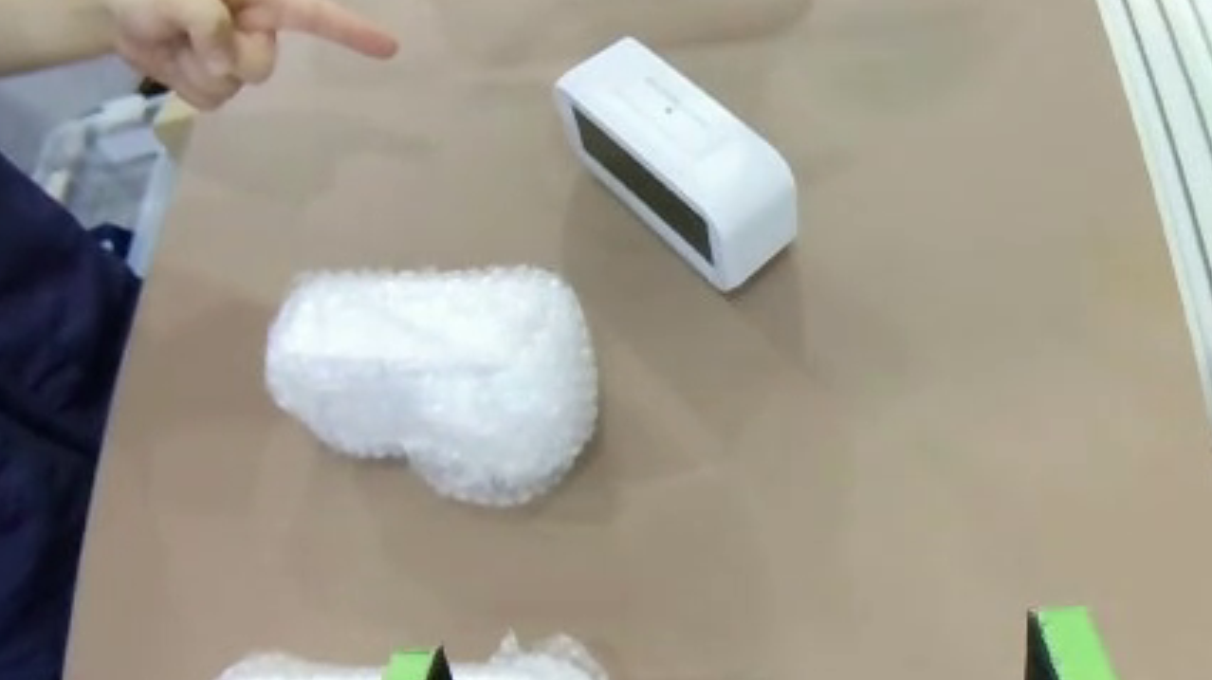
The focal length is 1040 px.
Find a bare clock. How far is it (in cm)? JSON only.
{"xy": [672, 160], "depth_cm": 47.4}
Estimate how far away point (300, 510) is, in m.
0.49
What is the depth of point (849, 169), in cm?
55.1
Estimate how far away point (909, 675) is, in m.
0.43
